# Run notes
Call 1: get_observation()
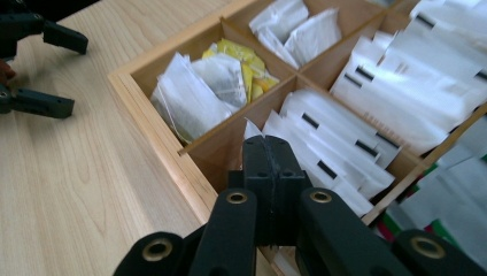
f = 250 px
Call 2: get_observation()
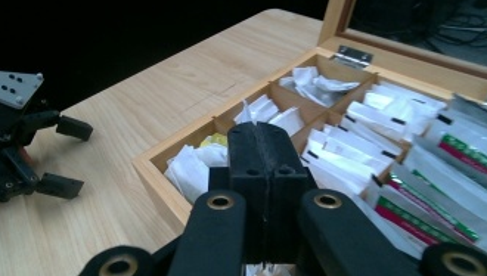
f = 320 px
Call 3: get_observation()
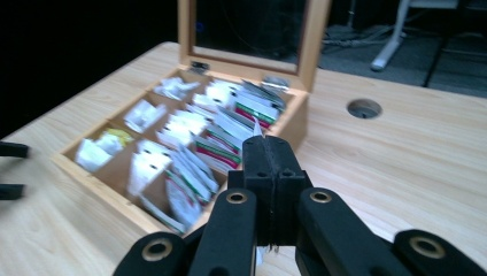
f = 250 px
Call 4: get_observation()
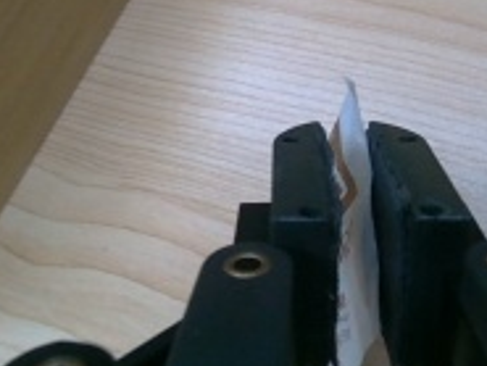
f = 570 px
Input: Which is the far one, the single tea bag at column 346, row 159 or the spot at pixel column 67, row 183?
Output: spot at pixel column 67, row 183
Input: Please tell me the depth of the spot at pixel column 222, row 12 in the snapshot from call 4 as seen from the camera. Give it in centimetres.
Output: 20.2
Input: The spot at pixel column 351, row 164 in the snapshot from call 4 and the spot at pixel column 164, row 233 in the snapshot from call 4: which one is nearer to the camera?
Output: spot at pixel column 351, row 164 in the snapshot from call 4
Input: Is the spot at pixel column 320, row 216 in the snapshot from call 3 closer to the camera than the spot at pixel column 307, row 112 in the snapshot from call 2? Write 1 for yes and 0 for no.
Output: 1
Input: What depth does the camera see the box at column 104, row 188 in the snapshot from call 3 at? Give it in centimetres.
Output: 24.7
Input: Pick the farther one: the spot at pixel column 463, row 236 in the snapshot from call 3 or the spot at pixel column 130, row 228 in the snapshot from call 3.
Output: spot at pixel column 130, row 228 in the snapshot from call 3
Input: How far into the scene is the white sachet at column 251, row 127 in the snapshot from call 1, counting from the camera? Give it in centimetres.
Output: 12.8
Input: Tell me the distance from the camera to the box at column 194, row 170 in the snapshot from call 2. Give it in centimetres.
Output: 24.7
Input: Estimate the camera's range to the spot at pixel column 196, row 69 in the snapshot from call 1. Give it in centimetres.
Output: 15.2
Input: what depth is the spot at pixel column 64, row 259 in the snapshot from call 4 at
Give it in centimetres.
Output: 18.1
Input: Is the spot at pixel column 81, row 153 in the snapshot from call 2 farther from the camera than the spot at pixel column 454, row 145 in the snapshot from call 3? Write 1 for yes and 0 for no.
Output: 1
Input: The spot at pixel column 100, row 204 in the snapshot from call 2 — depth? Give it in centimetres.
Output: 32.8
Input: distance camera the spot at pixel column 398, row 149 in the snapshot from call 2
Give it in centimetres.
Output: 23.0
